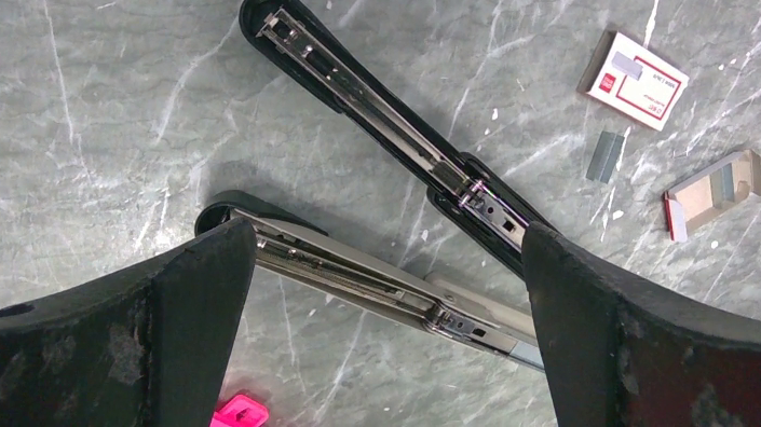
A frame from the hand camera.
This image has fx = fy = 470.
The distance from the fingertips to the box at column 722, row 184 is 0.309 metres.
